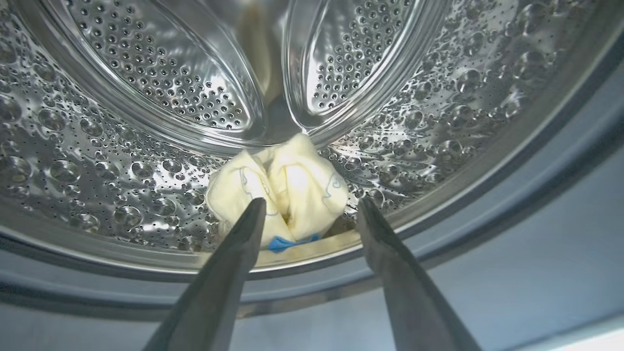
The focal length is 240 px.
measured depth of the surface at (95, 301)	13 cm.
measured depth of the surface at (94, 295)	14 cm.
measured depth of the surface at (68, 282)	13 cm.
